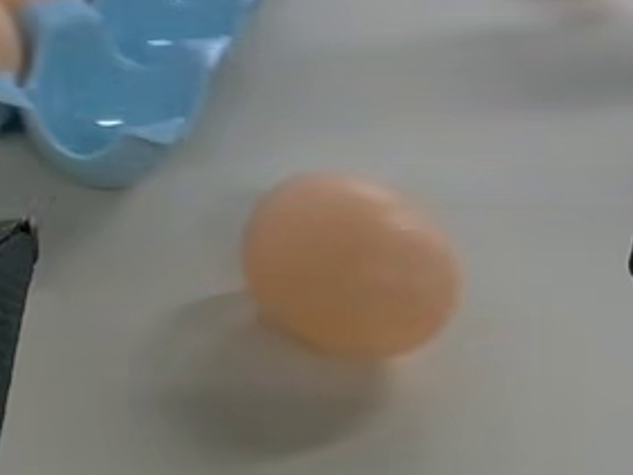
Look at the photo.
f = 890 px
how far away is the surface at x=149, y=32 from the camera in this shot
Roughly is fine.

27 cm

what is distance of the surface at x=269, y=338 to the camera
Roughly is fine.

20 cm

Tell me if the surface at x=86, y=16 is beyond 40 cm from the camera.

no

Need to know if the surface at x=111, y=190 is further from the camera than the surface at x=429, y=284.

yes

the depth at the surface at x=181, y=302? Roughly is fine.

21 cm

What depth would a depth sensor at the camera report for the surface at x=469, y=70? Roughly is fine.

34 cm

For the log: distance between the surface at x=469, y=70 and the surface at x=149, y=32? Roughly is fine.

13 cm

